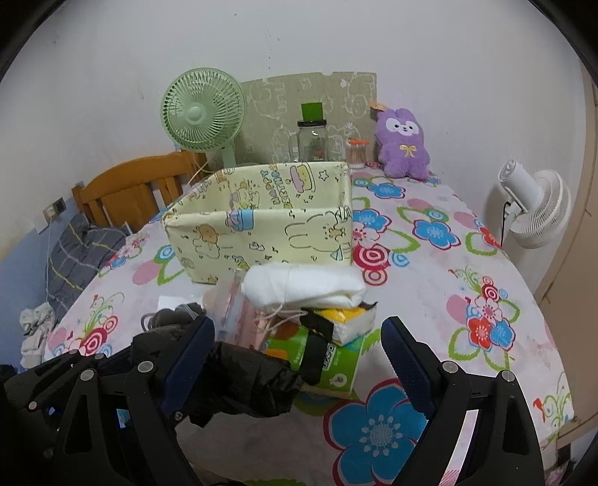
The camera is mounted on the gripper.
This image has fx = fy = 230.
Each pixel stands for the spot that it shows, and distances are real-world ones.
**Give an estimate of the distance between point (x=479, y=341) and point (x=261, y=218). Tell me briefly.**
24.2 centimetres or so.

**Report the depth value at point (x=261, y=218). Answer in a sentence.**
It's 19.7 centimetres away.

**Of point (x=262, y=449) and point (x=341, y=156), which is a longer way from the camera? Tell me briefly.**
Probably point (x=341, y=156).

